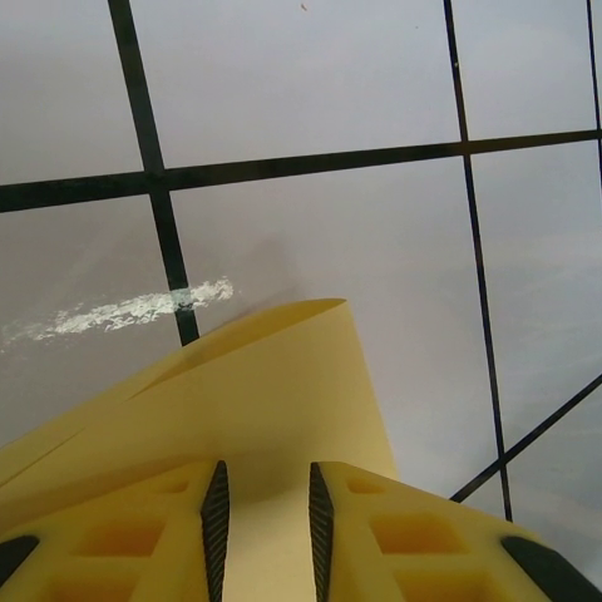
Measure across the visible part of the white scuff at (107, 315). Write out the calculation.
Actual size: about 4.1 cm
Endpoints: (3, 335), (233, 292)
Size in pixels = sqrt((233 - 3)^2 + (335 - 292)^2) = 234 px
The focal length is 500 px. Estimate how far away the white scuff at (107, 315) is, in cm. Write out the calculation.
Depth = focal length * actual size / size in pixels = 500 * 4.1 / 234 = 8.8 cm
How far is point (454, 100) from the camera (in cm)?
14.1
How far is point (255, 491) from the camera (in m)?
0.101
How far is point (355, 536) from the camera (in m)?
0.064
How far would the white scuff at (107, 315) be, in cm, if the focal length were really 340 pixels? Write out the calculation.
Depth = focal length * actual size / size in pixels = 340 * 4.1 / 234 = 6.0 cm
